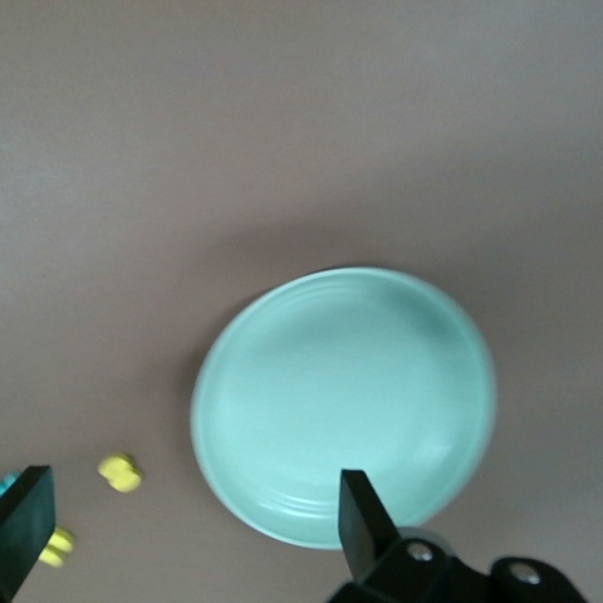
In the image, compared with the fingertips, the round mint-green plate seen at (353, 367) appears higher.
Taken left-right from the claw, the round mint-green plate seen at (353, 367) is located 95 mm right.
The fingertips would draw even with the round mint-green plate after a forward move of 171 mm.
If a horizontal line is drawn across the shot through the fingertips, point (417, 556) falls below it.
